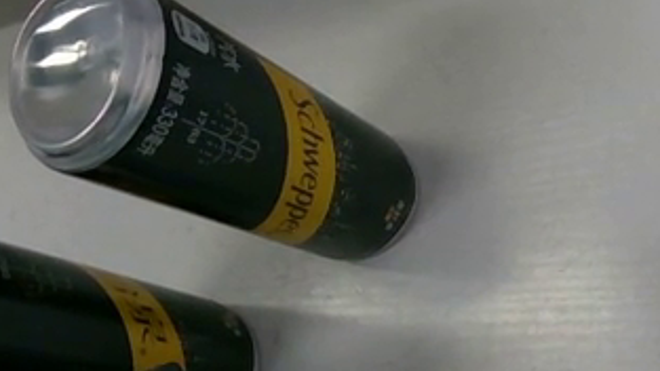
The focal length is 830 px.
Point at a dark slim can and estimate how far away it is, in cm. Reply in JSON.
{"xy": [140, 100], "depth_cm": 20.6}
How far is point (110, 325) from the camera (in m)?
0.280
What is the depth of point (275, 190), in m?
0.258
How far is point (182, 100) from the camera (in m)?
0.215
